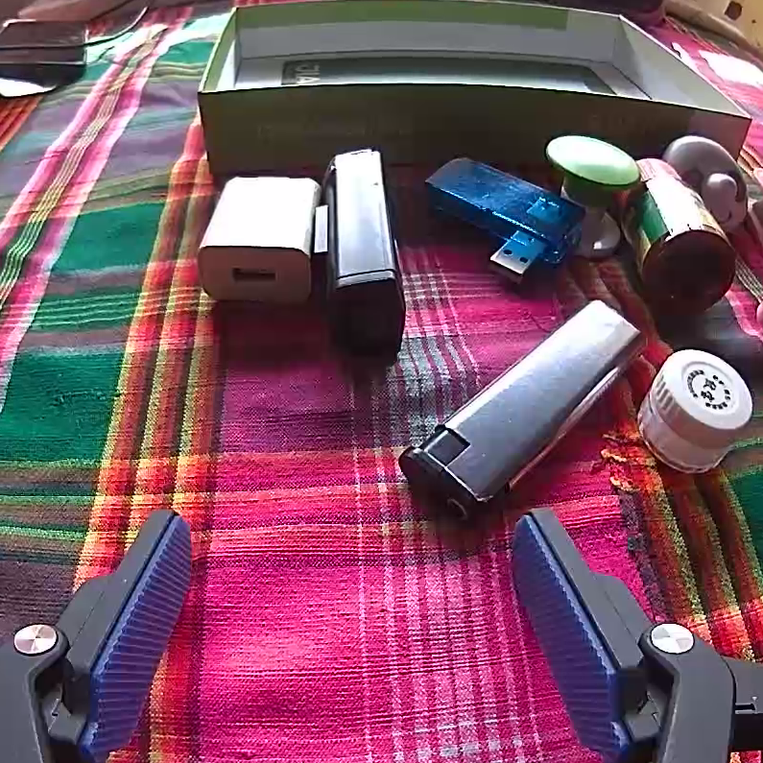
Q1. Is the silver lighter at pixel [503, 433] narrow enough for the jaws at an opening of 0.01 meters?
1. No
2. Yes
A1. 1.

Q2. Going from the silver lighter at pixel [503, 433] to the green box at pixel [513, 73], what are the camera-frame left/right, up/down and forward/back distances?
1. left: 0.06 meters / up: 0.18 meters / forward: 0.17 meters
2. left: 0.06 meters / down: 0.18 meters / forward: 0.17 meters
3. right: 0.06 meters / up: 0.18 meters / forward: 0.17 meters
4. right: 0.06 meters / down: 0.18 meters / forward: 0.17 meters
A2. 3.

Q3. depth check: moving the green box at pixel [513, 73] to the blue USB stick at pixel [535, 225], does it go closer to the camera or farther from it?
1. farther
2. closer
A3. 2.

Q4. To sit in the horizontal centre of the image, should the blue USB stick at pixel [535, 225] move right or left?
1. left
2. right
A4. 1.

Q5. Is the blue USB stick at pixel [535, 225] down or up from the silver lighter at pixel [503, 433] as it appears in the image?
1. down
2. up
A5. 2.

